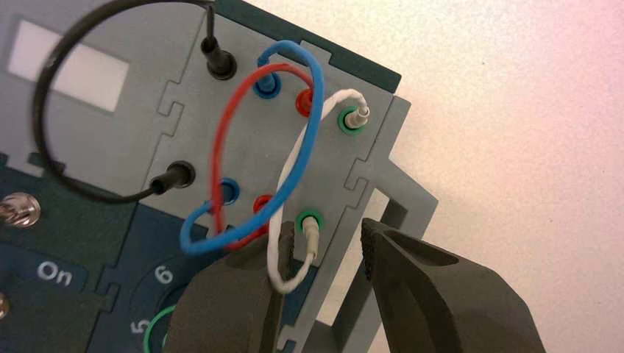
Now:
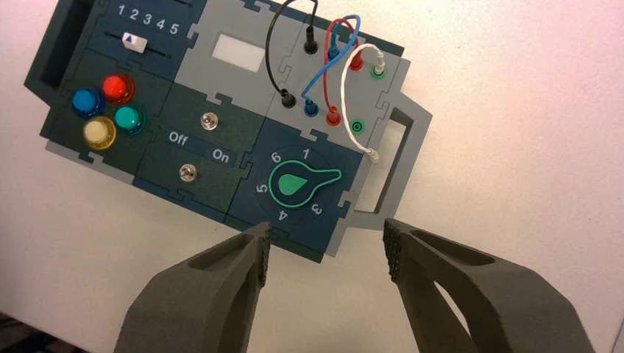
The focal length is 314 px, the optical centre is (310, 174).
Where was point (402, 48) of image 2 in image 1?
[398, 77]
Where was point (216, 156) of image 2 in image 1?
[46, 274]
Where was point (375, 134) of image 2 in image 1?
[342, 231]
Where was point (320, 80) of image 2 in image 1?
[242, 136]
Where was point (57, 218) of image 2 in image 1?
out of view
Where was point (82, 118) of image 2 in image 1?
out of view
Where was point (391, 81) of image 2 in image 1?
[375, 138]
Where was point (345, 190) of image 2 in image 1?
[287, 325]
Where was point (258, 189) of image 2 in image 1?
[135, 328]
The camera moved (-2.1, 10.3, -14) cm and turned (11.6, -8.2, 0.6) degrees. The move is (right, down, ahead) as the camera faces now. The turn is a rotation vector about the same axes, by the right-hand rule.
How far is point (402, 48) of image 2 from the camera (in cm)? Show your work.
Same point in image 1: (398, 77)
Lens distortion: small
Corrected for the turn = (398, 77) rotated by (-11.6, 8.2, -0.6) degrees = (443, 139)
Parallax in y = 139 − 48 = 91 px
Pixels from centre = 139 − 174 = -35 px
Depth = (focal length × move down − pixels from centre × move ahead) ÷ parallax = (314 × 10.3 − (-35) × (-14)) ÷ 91 = (3234.2 − 490) ÷ 91 = 2744.2 ÷ 91 = 30.2 cm
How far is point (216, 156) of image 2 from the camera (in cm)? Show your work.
Same point in image 1: (46, 274)
Lens distortion: small
Corrected for the turn = (46, 274) rotated by (-11.6, 8.2, -0.6) degrees = (98, 337)
Parallax in y = 337 − 156 = 181 px
Pixels from centre = 337 − 174 = 163 px
Depth = (focal length × move down − pixels from centre × move ahead) ÷ parallax = (314 × 10.3 − 163 × (-14)) ÷ 181 = (3234.2 − (-2282)) ÷ 181 = 5516.2 ÷ 181 = 30.5 cm
